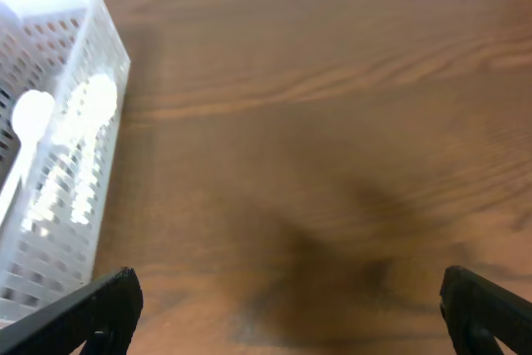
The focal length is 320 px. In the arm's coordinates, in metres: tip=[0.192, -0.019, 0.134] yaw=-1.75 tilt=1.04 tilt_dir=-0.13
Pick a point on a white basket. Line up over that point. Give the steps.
White basket: at (45, 40)
Where the gripper would land: (303, 351)
Offset right in the image ≈ -0.284 m
Offset up in the image ≈ 0.306 m
Image right, in the arm's axes = (cos(yaw), sin(yaw)) = (cos(-1.75), sin(-1.75)) = (-0.178, -0.984)
Image up, in the arm's axes = (-sin(yaw), cos(yaw)) = (0.984, -0.178)
Move = offset right × image right + offset up × image up = -0.284 × (-0.178, -0.984) + 0.306 × (0.984, -0.178) = (0.352, 0.225) m
Target = tip + move = (0.192, -0.019) + (0.352, 0.225) = (0.544, 0.206) m
Length of the move = √(0.352² + 0.225²) = 0.418 m
Already lined up (within 0.02 m)? 0.418 ≥ 0.02, so no
